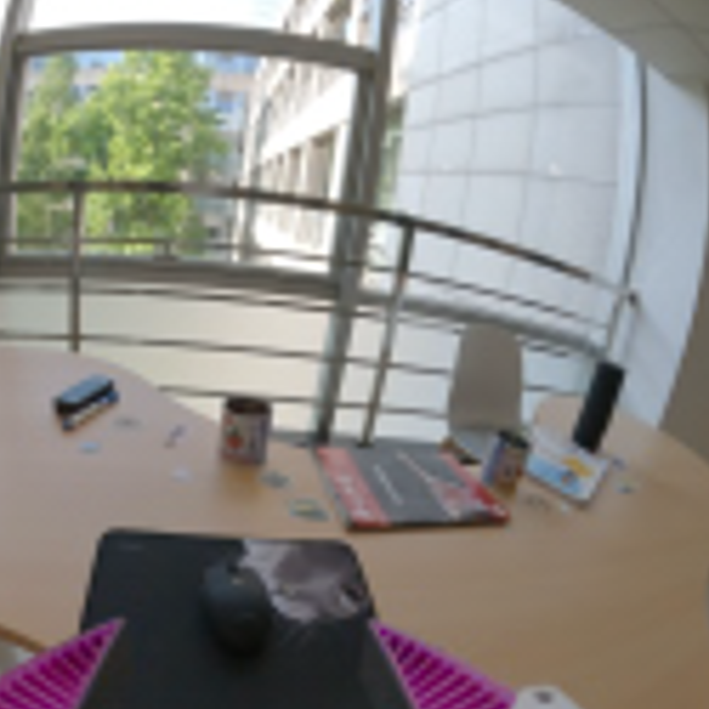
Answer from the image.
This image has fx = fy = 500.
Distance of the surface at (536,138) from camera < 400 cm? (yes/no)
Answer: Yes
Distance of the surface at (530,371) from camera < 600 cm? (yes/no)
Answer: Yes
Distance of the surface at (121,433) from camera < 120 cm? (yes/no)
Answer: Yes
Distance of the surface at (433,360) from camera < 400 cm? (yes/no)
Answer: Yes
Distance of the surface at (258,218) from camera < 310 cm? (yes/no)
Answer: Yes
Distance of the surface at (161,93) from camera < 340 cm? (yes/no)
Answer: Yes
